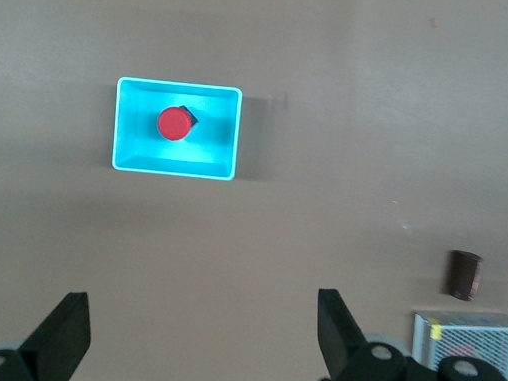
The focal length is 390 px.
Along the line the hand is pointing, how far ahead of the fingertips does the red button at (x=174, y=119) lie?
28.9 cm
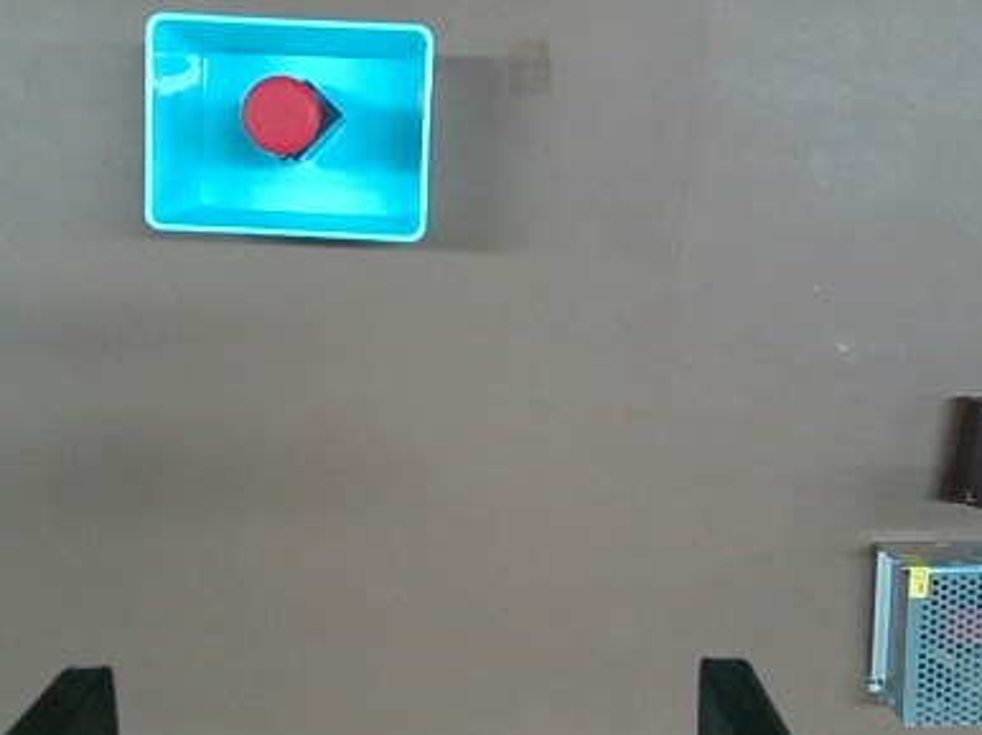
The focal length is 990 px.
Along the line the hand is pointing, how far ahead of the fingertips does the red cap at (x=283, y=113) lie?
34.1 cm
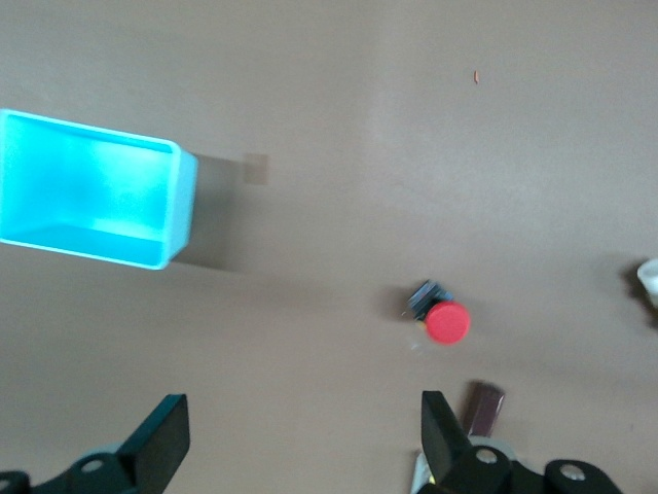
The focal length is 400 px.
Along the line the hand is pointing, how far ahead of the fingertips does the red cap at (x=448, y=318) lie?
19.6 cm
